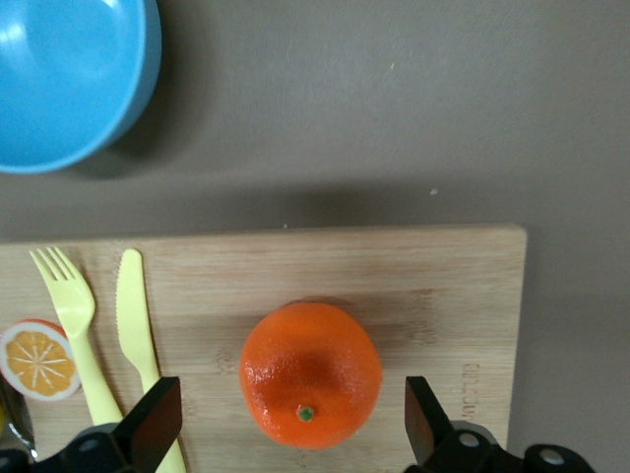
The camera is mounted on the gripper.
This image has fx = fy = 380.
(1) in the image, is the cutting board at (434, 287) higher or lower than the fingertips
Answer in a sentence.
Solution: The cutting board at (434, 287) is higher in the image.
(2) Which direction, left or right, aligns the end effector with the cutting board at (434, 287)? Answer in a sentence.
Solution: From the hand's current position, the cutting board at (434, 287) is to the right.
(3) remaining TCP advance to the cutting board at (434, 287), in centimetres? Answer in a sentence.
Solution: For the fingertips to be even with the cutting board at (434, 287), the arm must advance 6.0 centimeters.
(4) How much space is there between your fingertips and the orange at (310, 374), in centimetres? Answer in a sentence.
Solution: Measured at the fingertips, my distance to the orange at (310, 374) is 1.9 centimeters.
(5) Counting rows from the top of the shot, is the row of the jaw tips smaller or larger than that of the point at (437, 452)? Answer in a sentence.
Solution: The row number is smaller for the jaw tips.
